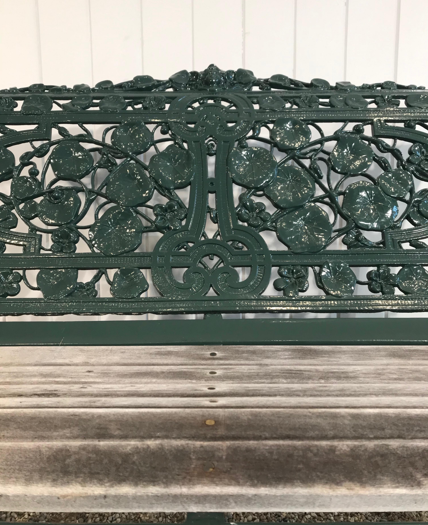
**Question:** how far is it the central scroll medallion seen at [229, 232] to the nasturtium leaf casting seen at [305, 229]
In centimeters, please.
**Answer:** ~12.6 cm

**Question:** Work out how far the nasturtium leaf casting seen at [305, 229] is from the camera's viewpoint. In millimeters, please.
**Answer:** It's about 652 mm away.

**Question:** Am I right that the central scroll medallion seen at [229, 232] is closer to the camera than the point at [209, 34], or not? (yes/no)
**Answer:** yes

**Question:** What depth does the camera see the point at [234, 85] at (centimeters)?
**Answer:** The camera is 70.9 cm from the point at [234, 85].

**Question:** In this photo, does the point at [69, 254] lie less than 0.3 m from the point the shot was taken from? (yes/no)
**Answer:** no

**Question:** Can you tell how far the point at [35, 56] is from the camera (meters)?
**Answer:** About 0.788 m from the camera.

